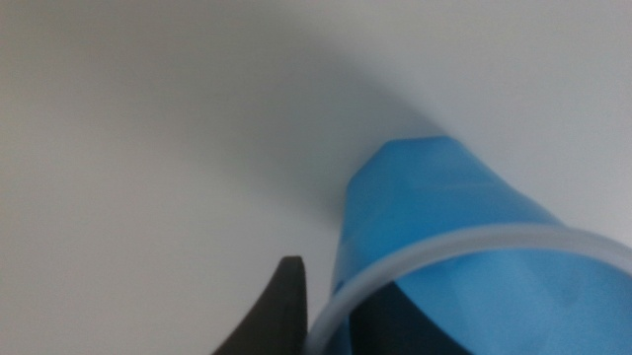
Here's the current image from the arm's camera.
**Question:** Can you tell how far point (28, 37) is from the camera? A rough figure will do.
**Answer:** 13 centimeters

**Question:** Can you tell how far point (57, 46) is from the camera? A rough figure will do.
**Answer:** 13 centimeters

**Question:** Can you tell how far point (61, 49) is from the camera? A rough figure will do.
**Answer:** 13 centimeters

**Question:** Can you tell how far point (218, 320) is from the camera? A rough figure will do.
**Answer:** 17 centimeters

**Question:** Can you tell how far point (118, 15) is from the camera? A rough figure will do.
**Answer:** 13 centimeters

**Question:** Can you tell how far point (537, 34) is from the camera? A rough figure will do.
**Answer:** 13 centimeters

